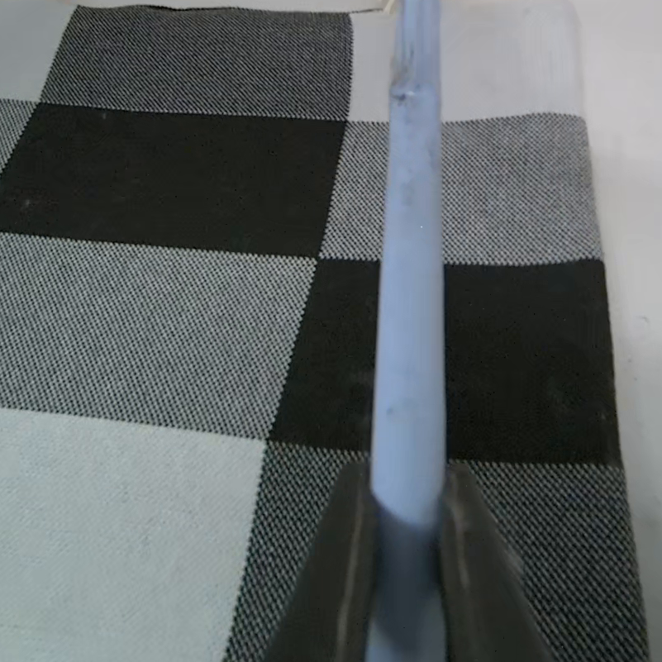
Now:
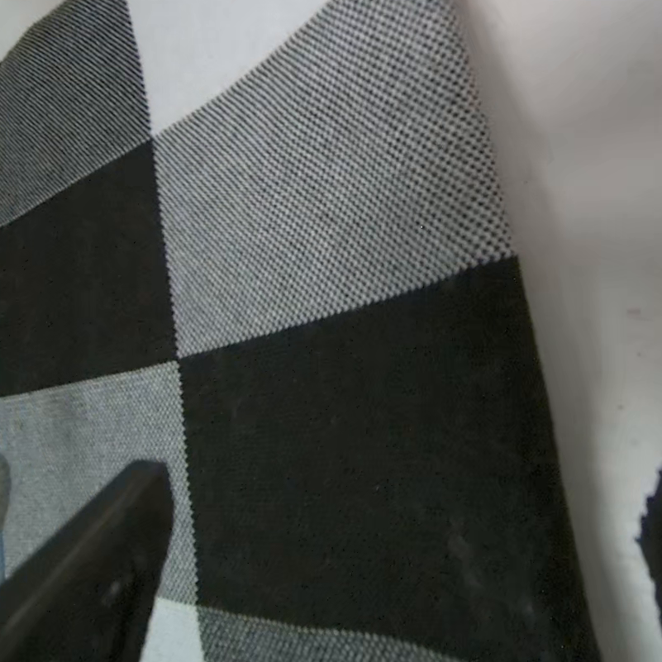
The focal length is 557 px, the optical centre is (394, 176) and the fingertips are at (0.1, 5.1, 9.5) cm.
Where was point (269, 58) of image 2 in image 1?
[470, 121]
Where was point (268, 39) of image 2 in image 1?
[474, 111]
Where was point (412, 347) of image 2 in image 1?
[534, 292]
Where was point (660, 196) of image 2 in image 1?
out of view
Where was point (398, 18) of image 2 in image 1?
[567, 140]
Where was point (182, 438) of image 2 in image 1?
[299, 312]
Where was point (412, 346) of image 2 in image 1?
[534, 291]
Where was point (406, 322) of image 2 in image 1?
[532, 278]
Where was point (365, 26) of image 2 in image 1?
[547, 134]
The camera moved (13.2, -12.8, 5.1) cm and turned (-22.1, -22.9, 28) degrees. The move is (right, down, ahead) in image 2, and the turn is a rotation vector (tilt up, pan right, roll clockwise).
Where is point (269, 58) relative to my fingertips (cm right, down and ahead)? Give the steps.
In image 1: (470, 121)
Lens distortion: small
With the camera's turn undone = (470, 121) rotated by (22.1, 22.9, -28) degrees = (637, -243)
Disparity in x = 637 − 269 = 368 px
Pixels from centre = 637 − 394 = 243 px
Depth = (focal length × move right − pixels from centre × move ahead) ÷ disparity = (557 × 13.2 − 243 × 5.1) ÷ 368 = (7352.4 − 1239.3) ÷ 368 = 6113.1 ÷ 368 = 16.6 cm
Right of the camera ≈ -3.7 cm
Down from the camera ≈ -3.3 cm
Offset = (right, down, depth) − fingertips = (-3.7, -3.3, 16.6) − (0.1, 5.1, 9.5) = (-3.8, -8.4, 7.1) cm
Between the fingers? no
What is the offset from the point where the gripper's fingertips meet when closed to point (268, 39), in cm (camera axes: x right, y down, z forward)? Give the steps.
In image 1: (474, 111)
Lens distortion: small
With the camera's turn undone = (474, 111) rotated by (22.1, 22.9, -28) degrees = (637, -260)
Disparity in x = 637 − 268 = 369 px
Pixels from centre = 637 − 394 = 243 px
Depth = (focal length × move right − pixels from centre × move ahead) ÷ disparity = (557 × 13.2 − 243 × 5.1) ÷ 369 = (7352.4 − 1239.3) ÷ 369 = 6113.1 ÷ 369 = 16.6 cm
Right of the camera ≈ -3.8 cm
Down from the camera ≈ -3.8 cm
Offset = (right, down, depth) − fingertips = (-3.8, -3.8, 16.6) − (0.1, 5.1, 9.5) = (-3.9, -8.9, 7.1) cm
Between the fingers? no
